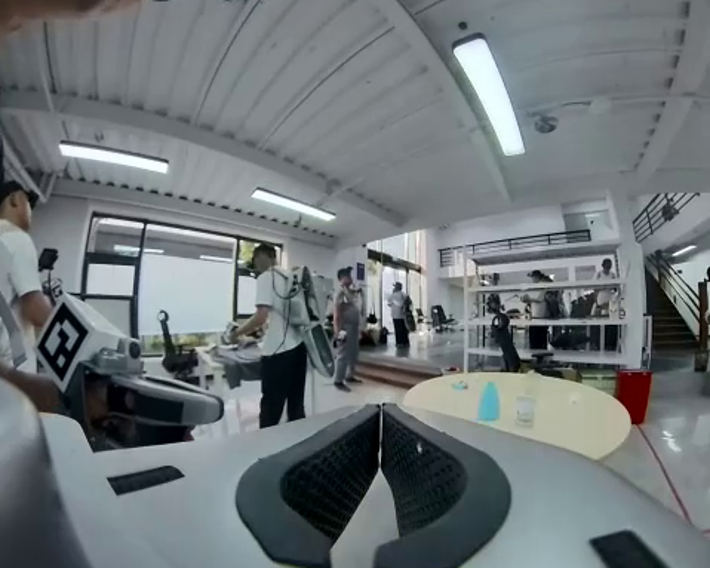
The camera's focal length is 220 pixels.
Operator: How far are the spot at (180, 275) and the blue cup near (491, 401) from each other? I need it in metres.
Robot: 4.70
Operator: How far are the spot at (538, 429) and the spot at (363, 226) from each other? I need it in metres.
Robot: 4.50
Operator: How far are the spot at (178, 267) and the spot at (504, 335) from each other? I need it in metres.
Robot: 5.02
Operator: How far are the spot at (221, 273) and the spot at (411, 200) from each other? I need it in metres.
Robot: 3.66
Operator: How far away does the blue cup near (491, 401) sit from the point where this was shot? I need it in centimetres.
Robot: 67
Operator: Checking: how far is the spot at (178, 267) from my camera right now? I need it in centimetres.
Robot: 355
